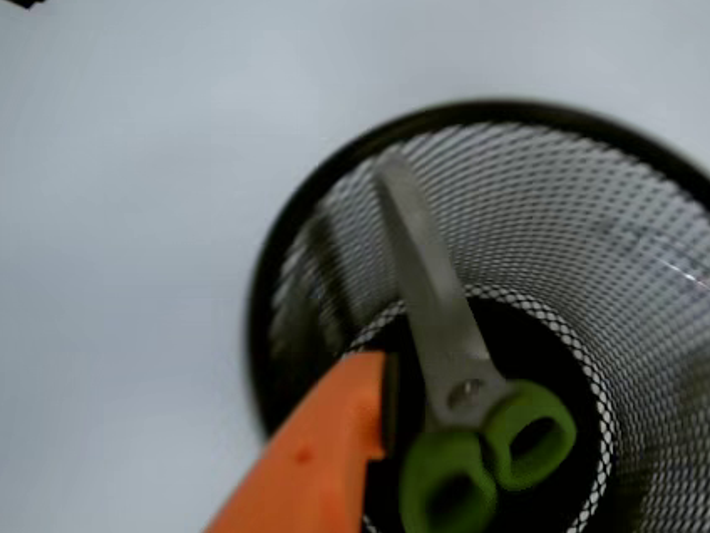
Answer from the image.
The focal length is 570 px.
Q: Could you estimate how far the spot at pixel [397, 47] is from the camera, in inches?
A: 9.5 inches
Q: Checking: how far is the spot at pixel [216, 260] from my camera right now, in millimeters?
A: 212 millimeters
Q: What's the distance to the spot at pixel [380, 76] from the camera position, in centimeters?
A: 23.6 centimeters
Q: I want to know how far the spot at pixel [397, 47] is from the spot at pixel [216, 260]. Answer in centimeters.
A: 11.7 centimeters
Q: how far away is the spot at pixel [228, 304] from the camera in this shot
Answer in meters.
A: 0.206 meters
